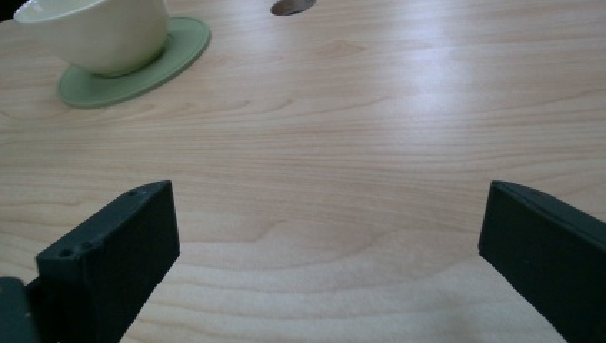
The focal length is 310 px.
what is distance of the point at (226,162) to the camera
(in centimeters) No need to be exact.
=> About 19 centimeters.
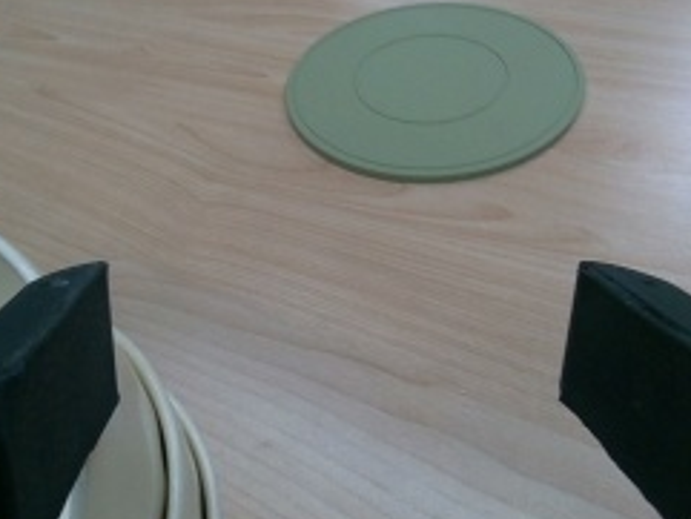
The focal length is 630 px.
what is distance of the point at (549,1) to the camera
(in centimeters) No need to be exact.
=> About 40 centimeters.
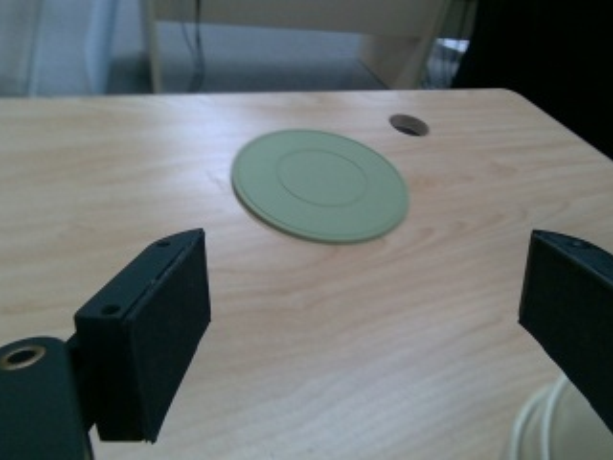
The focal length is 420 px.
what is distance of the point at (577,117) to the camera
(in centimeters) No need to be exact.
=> About 110 centimeters.
